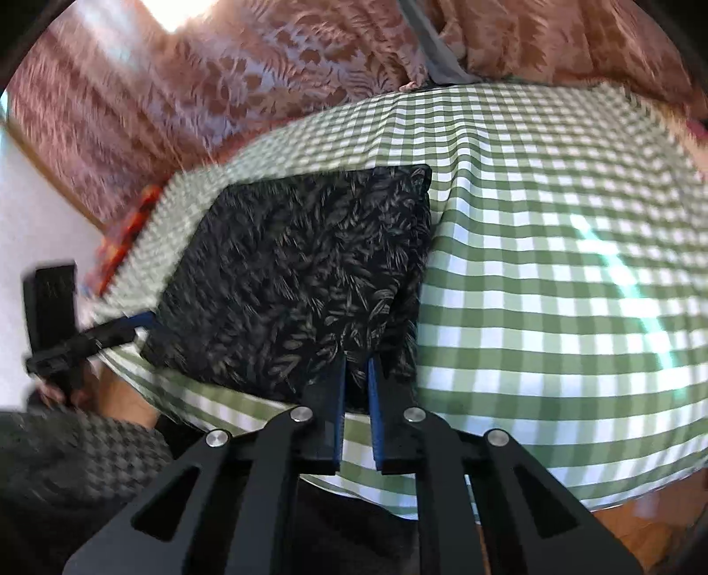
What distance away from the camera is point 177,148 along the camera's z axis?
22.37 inches

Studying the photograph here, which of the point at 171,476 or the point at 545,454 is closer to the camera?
the point at 171,476

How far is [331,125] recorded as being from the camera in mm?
411

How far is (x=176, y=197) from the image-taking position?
61.5cm

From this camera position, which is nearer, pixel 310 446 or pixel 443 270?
pixel 310 446

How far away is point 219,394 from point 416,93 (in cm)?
52.0

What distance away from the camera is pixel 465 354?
164 mm

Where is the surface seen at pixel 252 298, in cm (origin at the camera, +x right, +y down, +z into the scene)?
(-7.5, 0.1, 19.5)

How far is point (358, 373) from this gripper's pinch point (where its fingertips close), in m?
0.009

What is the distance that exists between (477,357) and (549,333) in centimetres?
5.5

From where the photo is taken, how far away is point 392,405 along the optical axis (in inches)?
3.32

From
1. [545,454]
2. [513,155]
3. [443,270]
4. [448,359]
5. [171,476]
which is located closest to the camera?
[171,476]

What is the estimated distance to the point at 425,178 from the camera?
0.574 ft

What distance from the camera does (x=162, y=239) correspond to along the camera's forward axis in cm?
50.4

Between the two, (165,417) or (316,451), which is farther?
(165,417)

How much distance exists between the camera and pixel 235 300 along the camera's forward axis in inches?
7.96

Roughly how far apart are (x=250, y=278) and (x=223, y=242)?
7.5 centimetres

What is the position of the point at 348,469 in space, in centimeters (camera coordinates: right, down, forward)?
(-0.3, 11.6, 15.6)

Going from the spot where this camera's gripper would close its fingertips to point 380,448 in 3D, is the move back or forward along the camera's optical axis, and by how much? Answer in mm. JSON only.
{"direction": "back", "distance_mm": 62}

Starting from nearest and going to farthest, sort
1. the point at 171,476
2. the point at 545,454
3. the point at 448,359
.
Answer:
the point at 171,476
the point at 545,454
the point at 448,359

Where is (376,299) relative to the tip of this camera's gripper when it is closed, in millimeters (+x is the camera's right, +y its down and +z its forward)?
(12, -35, 20)

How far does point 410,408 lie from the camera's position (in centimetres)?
7.9

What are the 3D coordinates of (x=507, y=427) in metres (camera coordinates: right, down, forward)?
(0.091, 0.077, 0.128)

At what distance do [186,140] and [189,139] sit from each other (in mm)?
12

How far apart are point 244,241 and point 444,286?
178 millimetres

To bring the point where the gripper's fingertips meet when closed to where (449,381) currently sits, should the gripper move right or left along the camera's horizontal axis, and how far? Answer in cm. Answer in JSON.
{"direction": "right", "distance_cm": 6.0}

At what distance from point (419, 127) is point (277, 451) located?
39.5 cm
